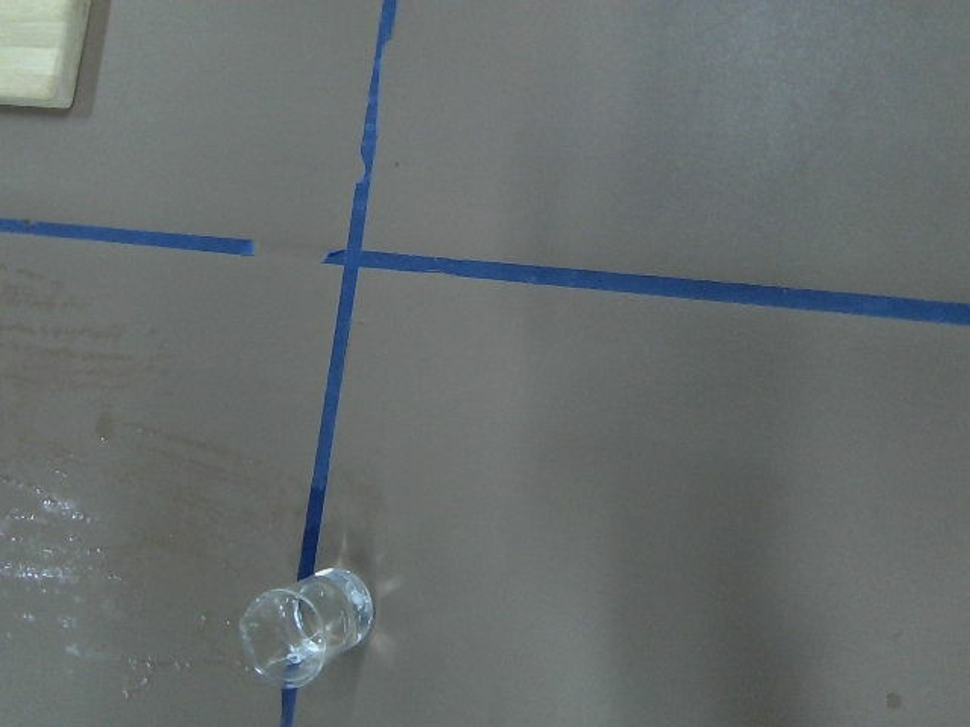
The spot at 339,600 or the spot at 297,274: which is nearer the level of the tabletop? It's the spot at 297,274.
